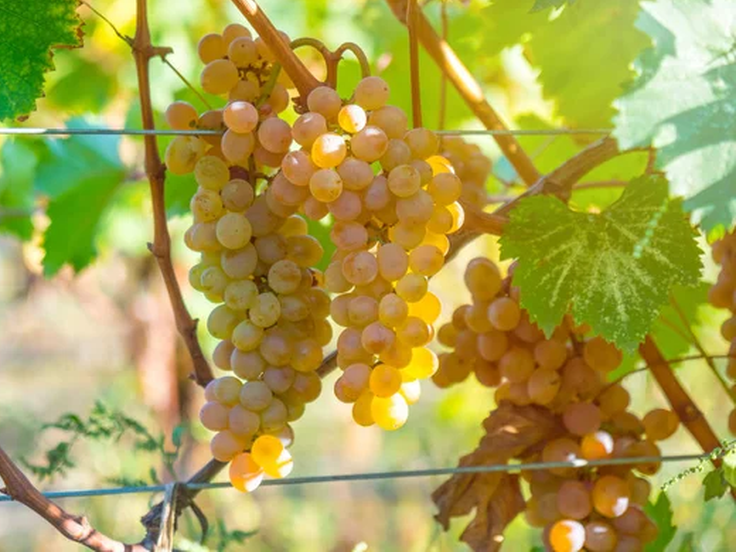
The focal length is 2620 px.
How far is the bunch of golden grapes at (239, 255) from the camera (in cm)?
126.4
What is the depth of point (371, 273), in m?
1.231
